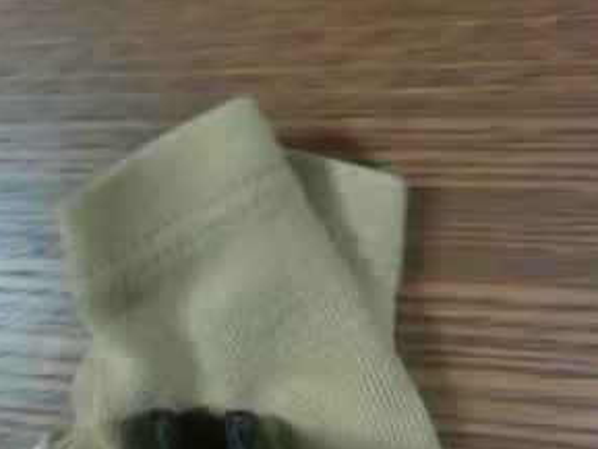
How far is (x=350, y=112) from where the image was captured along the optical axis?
10.5 cm

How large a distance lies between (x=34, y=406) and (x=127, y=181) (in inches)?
1.64

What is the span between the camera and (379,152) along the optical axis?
10.4 centimetres

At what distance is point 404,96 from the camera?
0.104 metres

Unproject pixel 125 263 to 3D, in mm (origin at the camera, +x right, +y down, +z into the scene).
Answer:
(-26, 6, 98)

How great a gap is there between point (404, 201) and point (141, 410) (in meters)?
0.050

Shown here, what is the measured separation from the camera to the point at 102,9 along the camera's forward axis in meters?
0.111

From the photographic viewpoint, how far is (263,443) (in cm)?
8.1

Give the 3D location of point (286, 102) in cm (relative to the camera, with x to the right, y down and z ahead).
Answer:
(-0.2, -1.9, 10.6)

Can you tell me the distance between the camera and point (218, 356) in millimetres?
97

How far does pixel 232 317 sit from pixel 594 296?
0.166 feet

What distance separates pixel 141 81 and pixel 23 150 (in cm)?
2.4

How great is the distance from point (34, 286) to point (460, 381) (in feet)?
0.225

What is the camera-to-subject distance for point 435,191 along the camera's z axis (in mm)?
103

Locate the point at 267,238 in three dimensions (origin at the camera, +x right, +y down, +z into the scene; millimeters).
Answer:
(-5, 2, 96)

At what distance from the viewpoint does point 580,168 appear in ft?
0.331

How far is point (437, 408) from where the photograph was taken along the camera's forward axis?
0.100 metres

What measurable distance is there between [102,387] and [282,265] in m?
0.033
